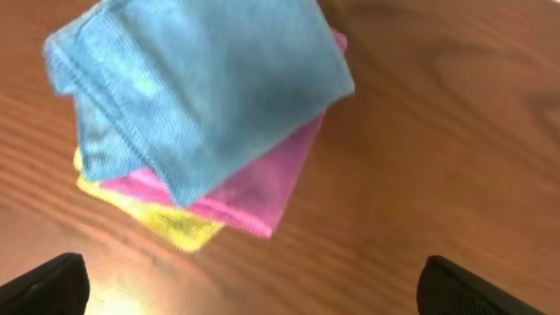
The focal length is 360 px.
### Work out how far left or right the blue cloth at (x=200, y=65) is from the claw. Round it. Spell it out.
left by three centimetres

### How far forward until the jaws are level with the blue cloth at (x=200, y=65)? Round it. Spell it out.
fourteen centimetres

### Along the tool's up/down axis, how far is the blue cloth at (x=200, y=65) from the gripper's pointing line? Round it. Spell it out.
up by two centimetres

